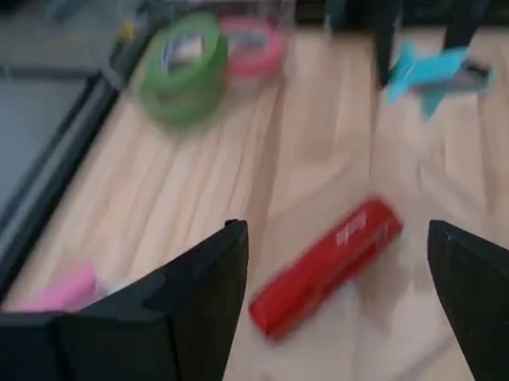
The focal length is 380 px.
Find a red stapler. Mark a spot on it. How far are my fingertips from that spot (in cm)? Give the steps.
Where the fingertips would meet: pixel (342, 241), depth ≈ 11.0 cm
Red stapler: pixel (325, 267), depth ≈ 34.0 cm
Ahead = object depth − fingertip depth = 34.0 − 11.0 = 23.0 cm
Right of the fingertips ≈ 0.6 cm
Down from the fingertips ≈ 6.4 cm
Distance = √(ahead² + right² + down²) = √(23.0² + 0.6² + 6.4²) = 23.9 cm
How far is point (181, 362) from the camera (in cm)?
6.3
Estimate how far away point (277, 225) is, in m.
0.433
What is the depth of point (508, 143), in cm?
46.1
